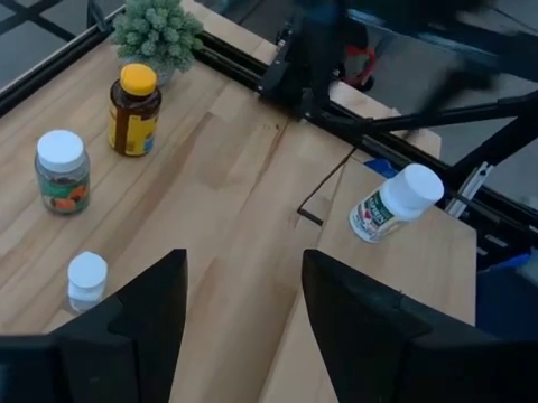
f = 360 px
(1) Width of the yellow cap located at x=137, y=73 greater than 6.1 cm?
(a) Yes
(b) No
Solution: b
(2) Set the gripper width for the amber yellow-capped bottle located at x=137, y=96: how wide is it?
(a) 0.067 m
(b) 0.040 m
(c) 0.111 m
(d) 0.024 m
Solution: a
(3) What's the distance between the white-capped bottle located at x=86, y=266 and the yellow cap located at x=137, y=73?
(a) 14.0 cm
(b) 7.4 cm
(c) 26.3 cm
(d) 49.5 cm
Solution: c
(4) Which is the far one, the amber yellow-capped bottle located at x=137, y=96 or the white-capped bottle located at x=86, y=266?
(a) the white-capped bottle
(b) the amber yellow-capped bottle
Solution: b
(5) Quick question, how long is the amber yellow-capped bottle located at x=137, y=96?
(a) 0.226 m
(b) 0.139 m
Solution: b
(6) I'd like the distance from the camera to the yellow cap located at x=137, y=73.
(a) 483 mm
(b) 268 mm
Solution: a
